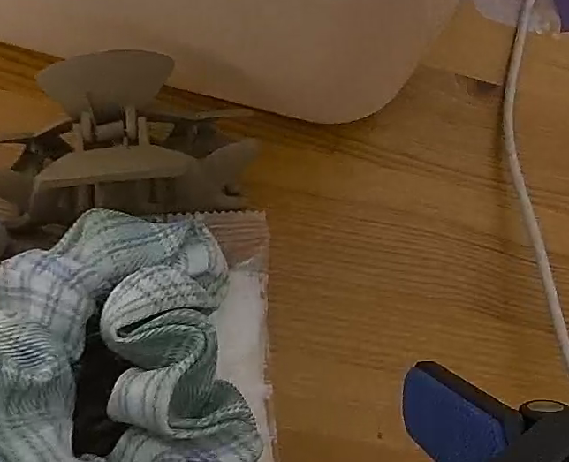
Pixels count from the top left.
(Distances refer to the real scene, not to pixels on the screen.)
Operator: The point at <458, 216> is how far from the point at <34, 342>?
Robot: around 158 mm
Operator: Along the viewing direction, how far away is the point at <566, 155>?
Robot: around 246 mm
Operator: How far is the point at <458, 216> from me, looking through this camera?
Robot: around 232 mm
Operator: Kindly provide the distance between the point at <277, 53> and the point at <566, 155>.
Robot: around 132 mm
Operator: Does the point at <34, 342> lie farther from the camera than the point at <481, 56>? True or false?
Robot: false
Operator: Need to know the nearer one: the point at <277, 53> or the point at <185, 92>.
Robot: the point at <277, 53>
